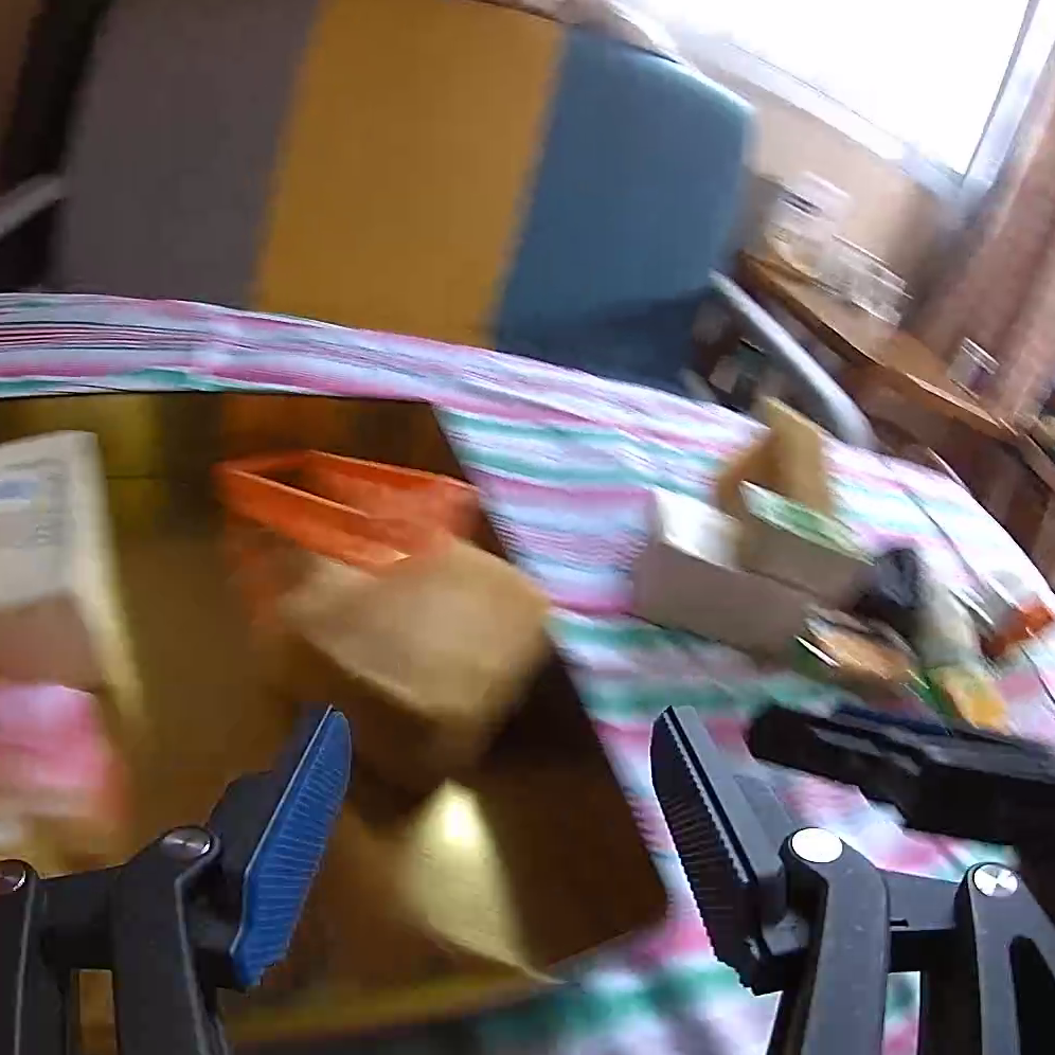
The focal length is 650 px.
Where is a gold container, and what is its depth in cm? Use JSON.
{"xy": [450, 899], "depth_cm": 19.6}
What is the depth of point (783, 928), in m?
0.064
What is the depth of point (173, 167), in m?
0.770
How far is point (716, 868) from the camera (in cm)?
8.0
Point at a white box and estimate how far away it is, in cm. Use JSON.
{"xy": [685, 579], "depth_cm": 31.3}
